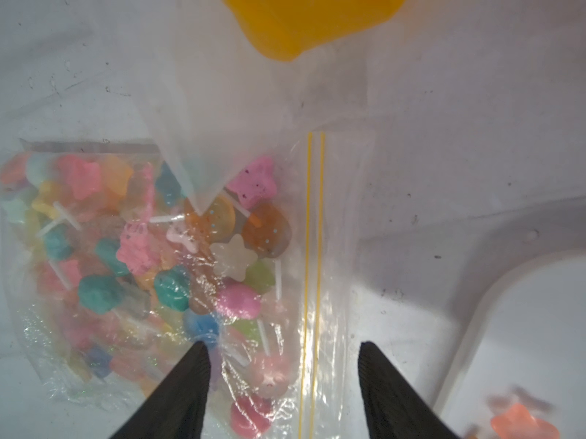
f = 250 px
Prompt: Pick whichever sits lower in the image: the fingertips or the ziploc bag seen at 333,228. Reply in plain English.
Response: The fingertips are lower in the image.

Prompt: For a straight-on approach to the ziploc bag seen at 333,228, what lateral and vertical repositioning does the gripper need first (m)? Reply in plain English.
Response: The end effector points straight at the ziploc bag seen at 333,228 after shifting 0.021 m to the right and 0.032 m up.

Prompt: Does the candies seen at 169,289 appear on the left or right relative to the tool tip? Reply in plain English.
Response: The side of the gripper that the candies seen at 169,289 is on is the left.

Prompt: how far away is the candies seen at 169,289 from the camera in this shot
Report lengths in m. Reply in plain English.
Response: From the viewpoint of this photo, the candies seen at 169,289 is 0.128 m away.

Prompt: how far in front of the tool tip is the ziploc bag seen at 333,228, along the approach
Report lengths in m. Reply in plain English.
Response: The approach-axis offset between the TCP and the ziploc bag seen at 333,228 is 0.038 m.

